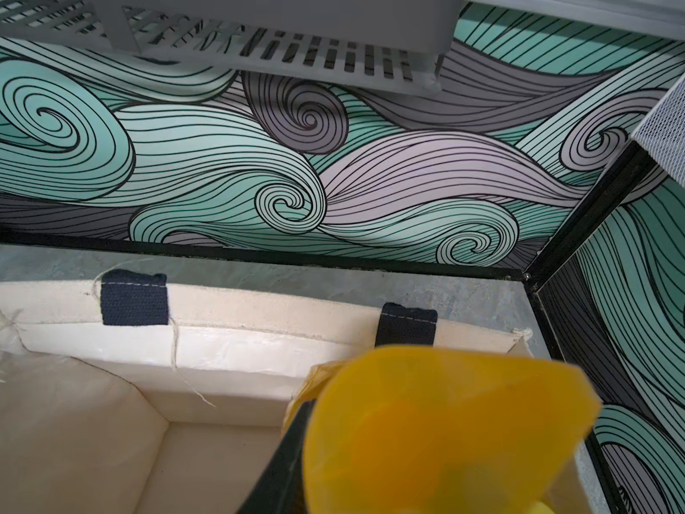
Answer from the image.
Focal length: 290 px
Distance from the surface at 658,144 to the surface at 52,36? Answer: About 0.508 meters
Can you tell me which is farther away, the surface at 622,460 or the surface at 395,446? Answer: The surface at 622,460
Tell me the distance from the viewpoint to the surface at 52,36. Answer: About 0.203 meters
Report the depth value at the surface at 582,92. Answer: About 0.316 meters
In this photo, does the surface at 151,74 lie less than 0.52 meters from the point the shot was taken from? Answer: Yes
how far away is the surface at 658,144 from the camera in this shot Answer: About 0.259 meters
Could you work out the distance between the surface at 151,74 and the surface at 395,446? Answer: About 0.453 meters
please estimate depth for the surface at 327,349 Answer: About 0.204 meters
